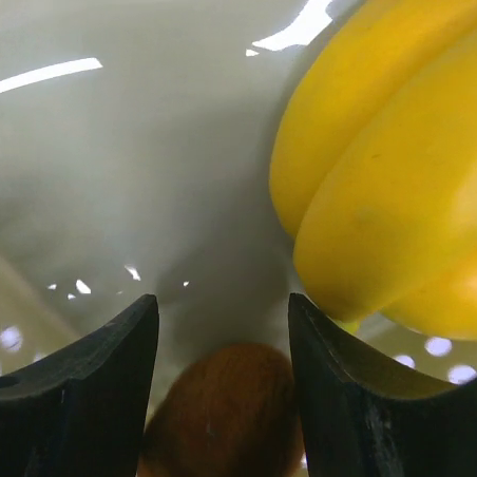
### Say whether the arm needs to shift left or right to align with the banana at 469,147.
right

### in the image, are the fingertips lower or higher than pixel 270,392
higher

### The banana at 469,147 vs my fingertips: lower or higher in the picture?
higher

